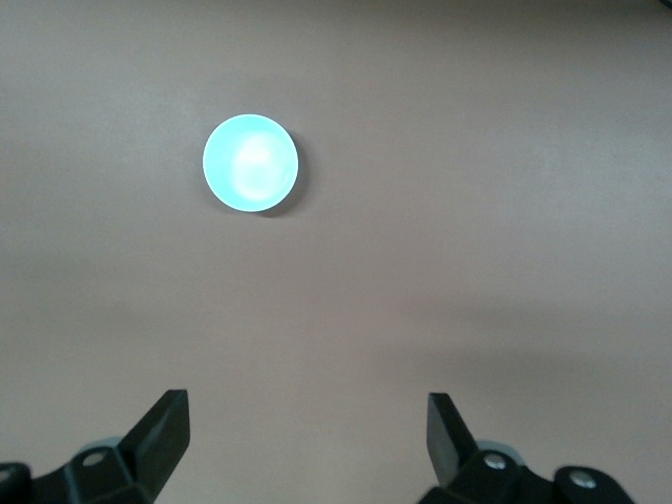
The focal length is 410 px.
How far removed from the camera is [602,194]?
54.5 cm

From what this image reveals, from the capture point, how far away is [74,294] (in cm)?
58.1

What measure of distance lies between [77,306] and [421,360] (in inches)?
19.81

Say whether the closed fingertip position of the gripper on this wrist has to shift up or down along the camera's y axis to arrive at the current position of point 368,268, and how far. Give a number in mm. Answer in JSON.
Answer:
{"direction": "up", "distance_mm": 39}

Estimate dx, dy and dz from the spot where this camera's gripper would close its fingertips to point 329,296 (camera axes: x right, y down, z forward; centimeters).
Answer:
(-0.3, 0.1, 40.9)

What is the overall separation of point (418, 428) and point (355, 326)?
0.18 m

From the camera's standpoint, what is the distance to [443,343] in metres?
0.58

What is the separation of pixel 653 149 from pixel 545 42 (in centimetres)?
20.3

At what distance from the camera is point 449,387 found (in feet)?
1.92

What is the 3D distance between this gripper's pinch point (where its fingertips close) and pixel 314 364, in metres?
0.43

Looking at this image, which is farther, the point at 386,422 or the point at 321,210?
the point at 386,422

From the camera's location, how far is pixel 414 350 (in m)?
0.58

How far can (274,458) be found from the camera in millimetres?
606

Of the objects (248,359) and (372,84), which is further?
(248,359)

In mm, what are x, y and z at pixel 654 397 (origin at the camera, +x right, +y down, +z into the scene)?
(454, 207, 578)

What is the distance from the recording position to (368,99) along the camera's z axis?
53.8cm

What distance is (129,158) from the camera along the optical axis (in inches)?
21.85

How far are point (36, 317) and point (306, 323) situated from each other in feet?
1.30

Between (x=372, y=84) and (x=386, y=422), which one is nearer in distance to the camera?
(x=372, y=84)

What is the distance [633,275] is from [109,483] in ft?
2.15

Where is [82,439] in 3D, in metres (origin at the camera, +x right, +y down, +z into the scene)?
(-0.388, 0.282, 0.610)

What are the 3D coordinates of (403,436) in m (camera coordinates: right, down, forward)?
(0.096, 0.269, 0.596)

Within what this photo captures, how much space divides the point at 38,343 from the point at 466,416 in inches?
25.09

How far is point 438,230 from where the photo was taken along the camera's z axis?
1.828 feet

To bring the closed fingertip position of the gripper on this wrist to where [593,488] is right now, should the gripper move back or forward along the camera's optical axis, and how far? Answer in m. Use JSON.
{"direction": "back", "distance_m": 0.072}
